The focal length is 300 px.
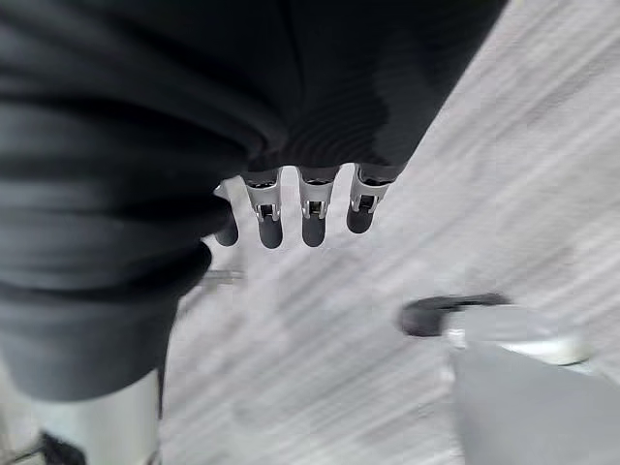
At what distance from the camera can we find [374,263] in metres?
0.632

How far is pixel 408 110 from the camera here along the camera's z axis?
0.074 metres

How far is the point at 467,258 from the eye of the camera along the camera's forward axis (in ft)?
1.820

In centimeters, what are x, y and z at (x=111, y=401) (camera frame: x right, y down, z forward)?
(-3.9, 3.3, 6.5)

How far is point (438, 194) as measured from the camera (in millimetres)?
563

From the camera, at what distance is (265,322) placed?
0.755m

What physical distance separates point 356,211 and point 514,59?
0.532 m

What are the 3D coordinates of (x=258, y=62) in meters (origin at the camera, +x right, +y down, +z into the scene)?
(-0.006, -0.032, 0.054)

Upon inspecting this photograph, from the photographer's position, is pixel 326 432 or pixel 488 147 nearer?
pixel 488 147

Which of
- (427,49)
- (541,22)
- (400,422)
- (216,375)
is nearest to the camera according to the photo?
(427,49)

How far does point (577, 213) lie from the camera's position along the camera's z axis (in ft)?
1.559

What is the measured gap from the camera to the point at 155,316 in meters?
0.063

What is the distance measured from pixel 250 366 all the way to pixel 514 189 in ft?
2.261

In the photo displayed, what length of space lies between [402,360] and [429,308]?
5.11 inches

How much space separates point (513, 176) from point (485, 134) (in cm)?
8.5

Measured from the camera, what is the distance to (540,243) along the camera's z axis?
0.503 m

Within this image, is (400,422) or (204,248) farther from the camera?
(400,422)

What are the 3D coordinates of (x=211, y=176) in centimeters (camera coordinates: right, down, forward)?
(-1.7, -1.5, 6.3)

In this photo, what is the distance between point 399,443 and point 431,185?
1.743 ft

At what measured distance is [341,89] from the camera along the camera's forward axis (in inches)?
2.52

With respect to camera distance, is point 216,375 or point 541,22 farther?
point 216,375

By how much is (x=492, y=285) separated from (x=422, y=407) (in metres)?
0.281

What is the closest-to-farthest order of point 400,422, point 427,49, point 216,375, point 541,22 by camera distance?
point 427,49
point 541,22
point 400,422
point 216,375
